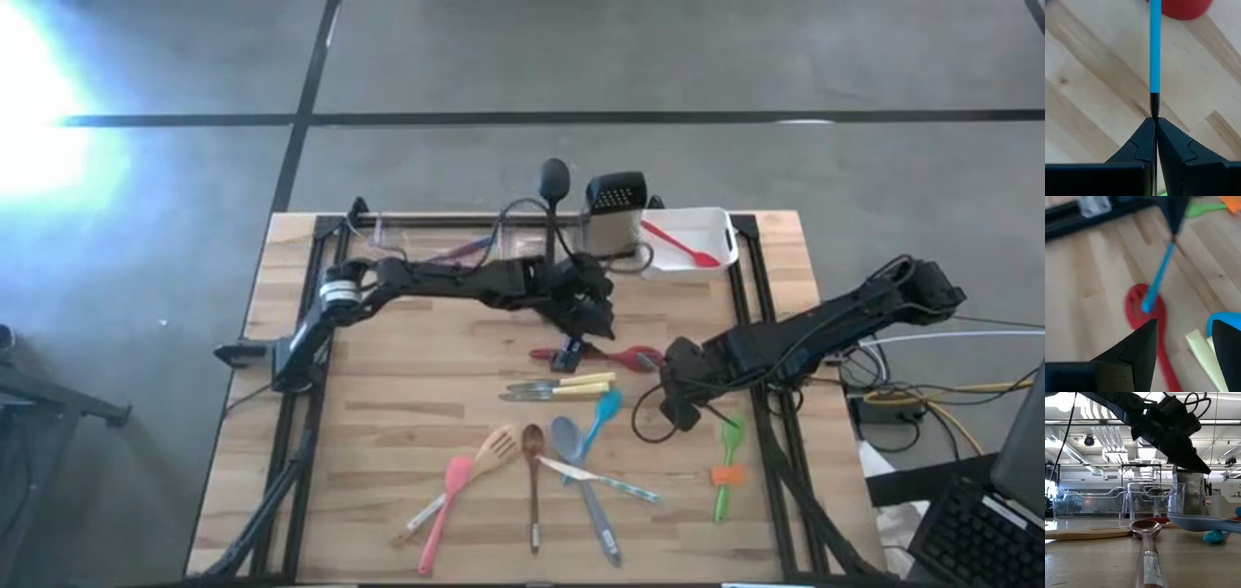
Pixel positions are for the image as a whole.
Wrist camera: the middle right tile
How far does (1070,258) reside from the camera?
0.321 metres

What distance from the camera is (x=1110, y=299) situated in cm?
26.6

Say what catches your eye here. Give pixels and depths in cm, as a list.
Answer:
- red spoon (1139, 307): 23.7 cm

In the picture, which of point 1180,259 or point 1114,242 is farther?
point 1114,242

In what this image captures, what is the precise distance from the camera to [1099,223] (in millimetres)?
350

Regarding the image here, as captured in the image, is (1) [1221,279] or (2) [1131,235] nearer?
(1) [1221,279]

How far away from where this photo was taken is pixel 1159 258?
0.940 feet

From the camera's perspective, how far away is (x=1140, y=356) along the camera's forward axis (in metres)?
0.066

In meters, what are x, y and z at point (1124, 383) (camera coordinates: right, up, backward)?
(-0.005, -0.026, -0.052)

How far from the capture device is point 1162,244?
0.301m

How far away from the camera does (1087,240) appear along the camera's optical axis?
0.337 metres

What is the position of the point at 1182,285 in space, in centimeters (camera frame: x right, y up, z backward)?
(5.8, 1.2, -25.4)

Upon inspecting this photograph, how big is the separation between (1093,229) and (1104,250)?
0.061 metres

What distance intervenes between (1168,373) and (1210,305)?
104 millimetres

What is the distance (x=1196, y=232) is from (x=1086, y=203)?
8.45 inches

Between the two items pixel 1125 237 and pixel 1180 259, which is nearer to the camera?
pixel 1180 259

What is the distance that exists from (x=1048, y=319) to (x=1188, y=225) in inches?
10.71

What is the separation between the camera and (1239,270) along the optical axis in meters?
0.248
